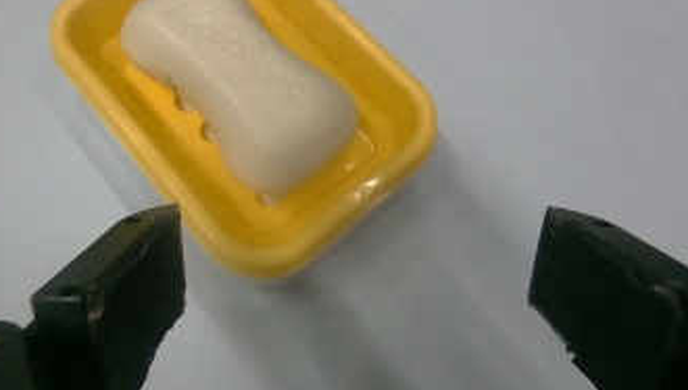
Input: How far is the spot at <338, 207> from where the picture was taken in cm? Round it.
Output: 14 centimeters.
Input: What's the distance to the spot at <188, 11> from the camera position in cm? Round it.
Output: 16 centimeters.
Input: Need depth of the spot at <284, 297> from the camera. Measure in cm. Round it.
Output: 17 centimeters.
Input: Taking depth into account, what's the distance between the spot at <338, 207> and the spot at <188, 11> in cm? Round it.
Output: 9 centimeters.
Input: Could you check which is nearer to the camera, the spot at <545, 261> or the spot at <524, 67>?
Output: The spot at <545, 261>.
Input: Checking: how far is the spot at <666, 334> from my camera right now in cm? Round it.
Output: 7 centimeters.
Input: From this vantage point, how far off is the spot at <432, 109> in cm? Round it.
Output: 16 centimeters.
